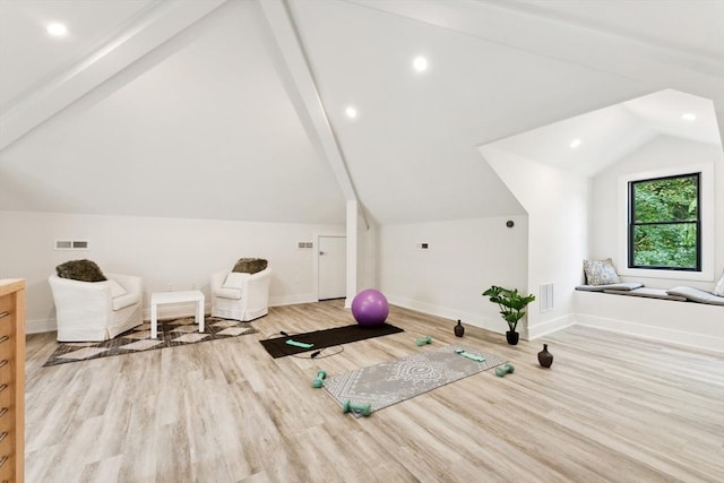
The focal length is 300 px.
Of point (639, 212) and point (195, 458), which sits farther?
point (639, 212)

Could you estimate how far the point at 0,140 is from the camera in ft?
10.9

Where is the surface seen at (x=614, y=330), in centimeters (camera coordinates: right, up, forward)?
(369, -130, 438)

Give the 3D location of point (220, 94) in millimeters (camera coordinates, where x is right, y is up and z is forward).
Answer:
(-1808, 1873, 3824)

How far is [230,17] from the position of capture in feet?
9.98

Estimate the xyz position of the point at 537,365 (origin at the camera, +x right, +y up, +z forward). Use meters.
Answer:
(1.85, -1.31, 3.15)

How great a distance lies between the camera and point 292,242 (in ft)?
20.8

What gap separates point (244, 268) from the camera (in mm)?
5207

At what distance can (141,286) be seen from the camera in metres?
4.60

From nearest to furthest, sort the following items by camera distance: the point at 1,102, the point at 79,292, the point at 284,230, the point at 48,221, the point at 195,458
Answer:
the point at 195,458, the point at 1,102, the point at 79,292, the point at 48,221, the point at 284,230

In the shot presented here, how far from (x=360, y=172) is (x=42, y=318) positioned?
5.16 metres

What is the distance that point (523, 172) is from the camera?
401cm

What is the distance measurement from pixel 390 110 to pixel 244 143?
7.37 ft

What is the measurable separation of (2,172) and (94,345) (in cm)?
244

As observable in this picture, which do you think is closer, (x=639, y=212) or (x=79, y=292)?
(x=79, y=292)

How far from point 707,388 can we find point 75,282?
6.84m

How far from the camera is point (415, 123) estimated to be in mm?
3729

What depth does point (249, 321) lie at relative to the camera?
482cm

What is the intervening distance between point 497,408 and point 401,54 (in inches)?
131

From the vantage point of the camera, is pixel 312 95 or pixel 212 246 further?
pixel 212 246

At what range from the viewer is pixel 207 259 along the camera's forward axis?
549 centimetres

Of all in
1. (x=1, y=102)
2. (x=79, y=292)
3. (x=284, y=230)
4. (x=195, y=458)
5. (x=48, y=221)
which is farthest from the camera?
(x=284, y=230)

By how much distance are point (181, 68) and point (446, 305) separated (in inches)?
197
